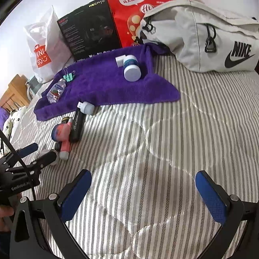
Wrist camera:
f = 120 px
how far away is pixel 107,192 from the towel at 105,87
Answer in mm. 175 mm or so.
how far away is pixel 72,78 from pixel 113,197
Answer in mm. 370 mm or so.
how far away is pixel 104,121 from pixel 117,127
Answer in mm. 31 mm or so.
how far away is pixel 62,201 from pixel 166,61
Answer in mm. 355 mm or so.
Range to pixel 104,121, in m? Close to 0.221 m.
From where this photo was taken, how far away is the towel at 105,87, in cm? Somewhere near 21.4 cm.
